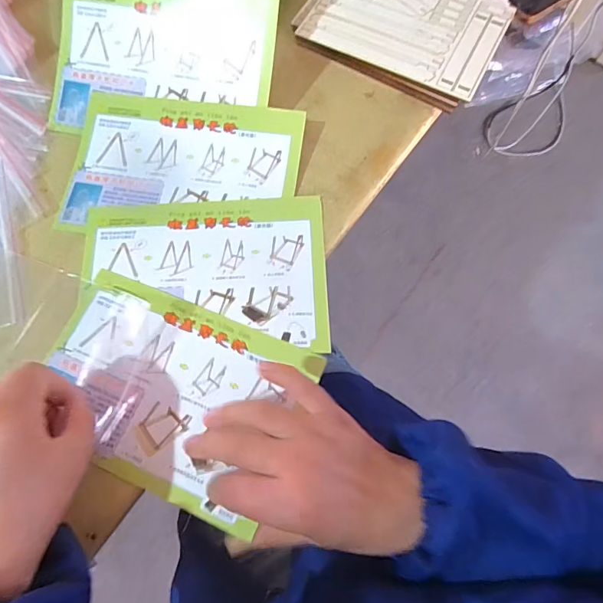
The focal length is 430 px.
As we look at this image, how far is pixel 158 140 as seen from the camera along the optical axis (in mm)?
411

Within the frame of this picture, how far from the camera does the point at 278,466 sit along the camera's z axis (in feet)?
0.871

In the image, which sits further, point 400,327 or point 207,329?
point 400,327

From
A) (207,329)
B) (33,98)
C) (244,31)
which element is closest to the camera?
(207,329)

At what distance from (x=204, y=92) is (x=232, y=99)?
2.7 cm

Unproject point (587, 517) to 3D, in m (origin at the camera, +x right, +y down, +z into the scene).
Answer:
(0.183, 0.138, 0.279)

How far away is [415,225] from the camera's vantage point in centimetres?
115.8

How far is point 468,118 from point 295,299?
46.14 inches

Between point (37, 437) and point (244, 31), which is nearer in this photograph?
point (37, 437)

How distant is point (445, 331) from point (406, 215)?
12.60 inches

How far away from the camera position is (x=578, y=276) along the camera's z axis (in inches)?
43.22

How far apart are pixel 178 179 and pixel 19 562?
12.19 inches

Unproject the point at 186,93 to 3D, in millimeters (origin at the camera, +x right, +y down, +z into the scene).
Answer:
(-109, -196, 412)

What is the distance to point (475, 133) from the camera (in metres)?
1.283

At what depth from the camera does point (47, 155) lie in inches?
16.37

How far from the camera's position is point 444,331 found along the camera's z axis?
3.614 feet

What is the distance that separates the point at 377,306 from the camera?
111.7cm

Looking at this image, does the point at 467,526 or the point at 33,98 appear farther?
the point at 33,98

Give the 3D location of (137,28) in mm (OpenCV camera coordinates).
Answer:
(-154, -256, 408)

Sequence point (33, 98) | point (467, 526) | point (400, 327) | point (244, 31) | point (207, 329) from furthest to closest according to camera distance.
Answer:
point (400, 327) → point (33, 98) → point (244, 31) → point (207, 329) → point (467, 526)

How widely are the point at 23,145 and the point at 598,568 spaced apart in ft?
1.838

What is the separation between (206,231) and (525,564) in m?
0.334

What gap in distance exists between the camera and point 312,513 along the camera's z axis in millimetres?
256
